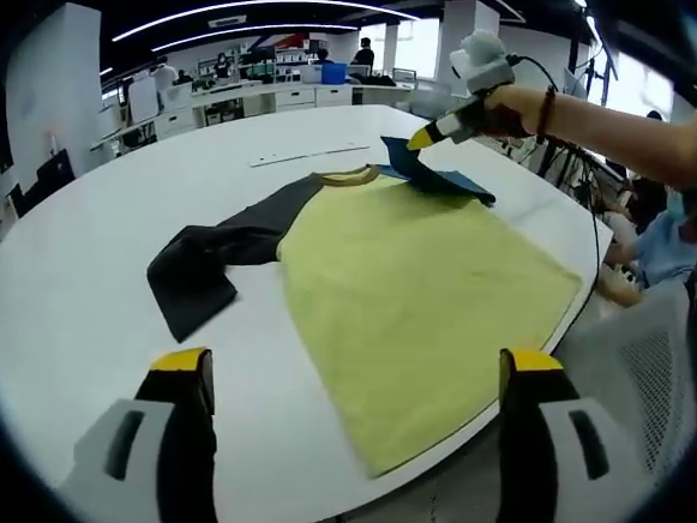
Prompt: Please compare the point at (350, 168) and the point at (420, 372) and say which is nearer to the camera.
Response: Looks like the point at (420, 372).

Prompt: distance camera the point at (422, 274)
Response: It's 28.1 centimeters away.

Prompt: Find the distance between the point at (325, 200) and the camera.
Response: Approximately 38.6 centimeters.

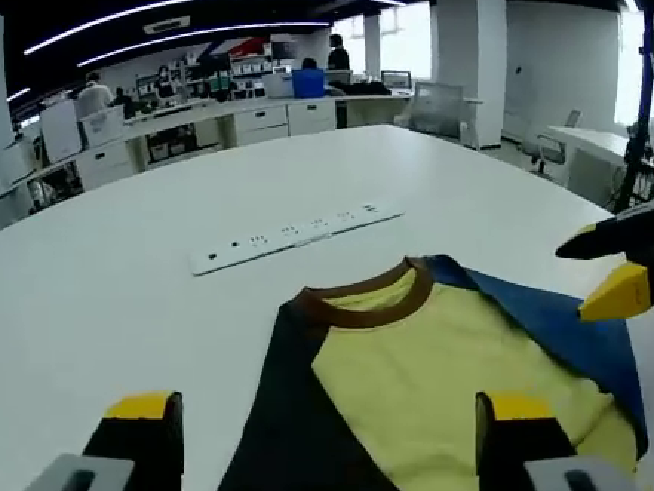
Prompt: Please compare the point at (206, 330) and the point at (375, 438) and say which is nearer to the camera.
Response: Looks like the point at (375, 438).

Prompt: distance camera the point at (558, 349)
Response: It's 20.1 centimeters away.

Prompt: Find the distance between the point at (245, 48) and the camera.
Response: Approximately 508.3 centimeters.

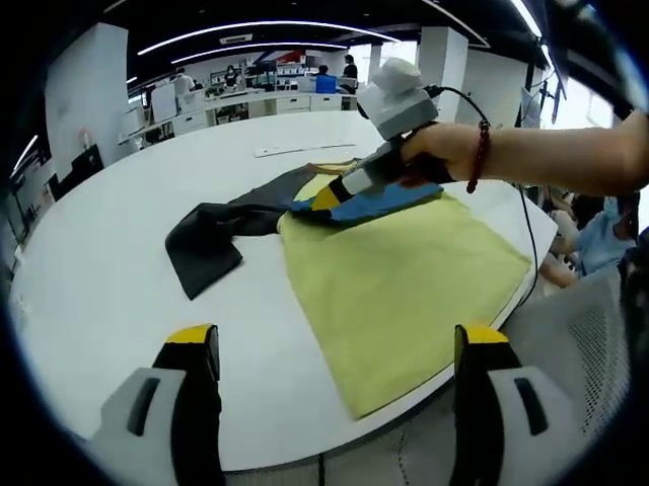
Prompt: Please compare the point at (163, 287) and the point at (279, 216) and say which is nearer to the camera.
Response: Looks like the point at (163, 287).

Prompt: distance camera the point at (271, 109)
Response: It's 212.9 centimeters away.

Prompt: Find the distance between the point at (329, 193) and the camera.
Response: Approximately 24.0 centimeters.

